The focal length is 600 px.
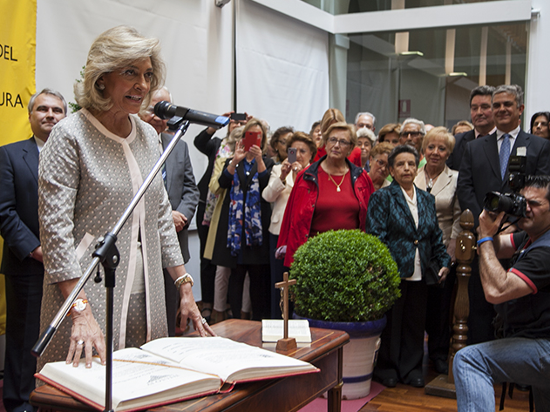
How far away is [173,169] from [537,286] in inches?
81.5

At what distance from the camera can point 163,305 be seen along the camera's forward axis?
1.82m

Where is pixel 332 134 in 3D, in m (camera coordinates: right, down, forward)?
(0.38, -0.47, 3.92)

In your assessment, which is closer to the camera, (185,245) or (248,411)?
(248,411)

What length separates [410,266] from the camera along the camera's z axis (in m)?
3.66

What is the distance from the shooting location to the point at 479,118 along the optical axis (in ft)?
14.4

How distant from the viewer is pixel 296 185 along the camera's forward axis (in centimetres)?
396

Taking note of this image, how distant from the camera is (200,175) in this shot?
569 centimetres

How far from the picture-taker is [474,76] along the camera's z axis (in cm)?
705

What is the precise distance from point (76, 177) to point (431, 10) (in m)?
6.35

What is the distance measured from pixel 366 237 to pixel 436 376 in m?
1.15

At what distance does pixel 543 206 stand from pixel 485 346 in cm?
62

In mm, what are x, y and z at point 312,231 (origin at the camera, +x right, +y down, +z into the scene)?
(242, 164, 3870)

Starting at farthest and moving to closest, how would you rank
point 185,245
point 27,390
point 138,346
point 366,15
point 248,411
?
1. point 366,15
2. point 185,245
3. point 27,390
4. point 138,346
5. point 248,411

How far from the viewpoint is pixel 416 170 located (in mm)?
3813

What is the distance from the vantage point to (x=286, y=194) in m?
4.39

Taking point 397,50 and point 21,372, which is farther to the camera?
point 397,50

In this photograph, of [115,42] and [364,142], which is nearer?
[115,42]

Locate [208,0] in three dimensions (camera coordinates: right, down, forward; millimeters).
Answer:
(-633, -1963, 5695)

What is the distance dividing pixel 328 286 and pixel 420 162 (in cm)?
177

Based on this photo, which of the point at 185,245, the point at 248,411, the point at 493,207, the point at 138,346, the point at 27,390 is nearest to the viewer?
the point at 248,411

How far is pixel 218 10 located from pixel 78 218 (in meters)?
4.64

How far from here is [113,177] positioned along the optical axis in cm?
164
